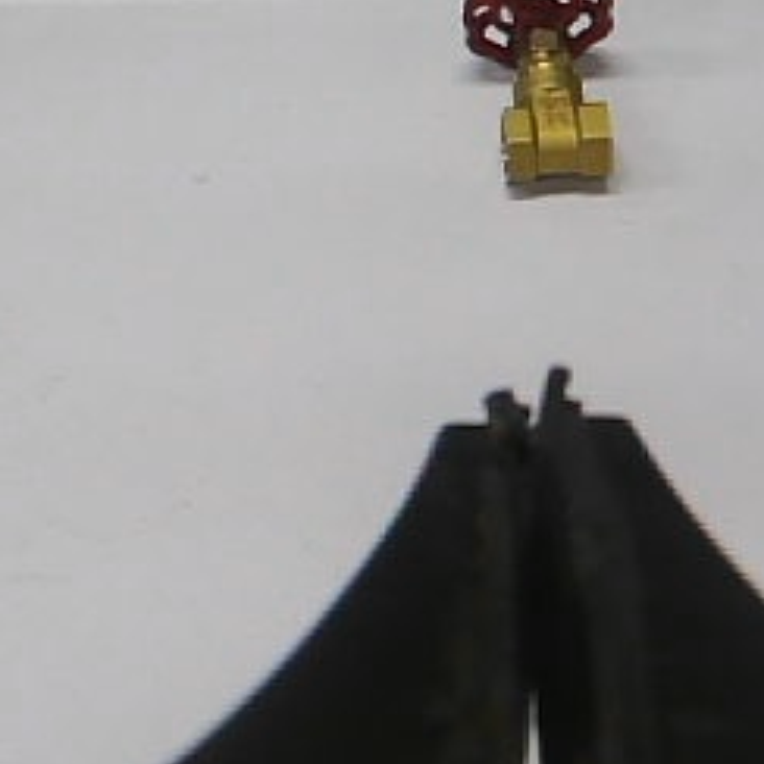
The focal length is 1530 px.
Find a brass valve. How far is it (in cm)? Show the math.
Pixel: (555, 129)
Edge pixels: (509, 107), (596, 101)
Span in the image = √((596 - 509)² + (107 - 101)²) = 87 px
Actual span ≈ 2.8 cm
Depth = focal length · actual span / span in the image = 1530 · 2.8 / 87 = 49.2 cm
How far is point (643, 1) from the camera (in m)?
0.575
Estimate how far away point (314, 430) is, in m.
0.425
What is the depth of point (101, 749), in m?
0.355
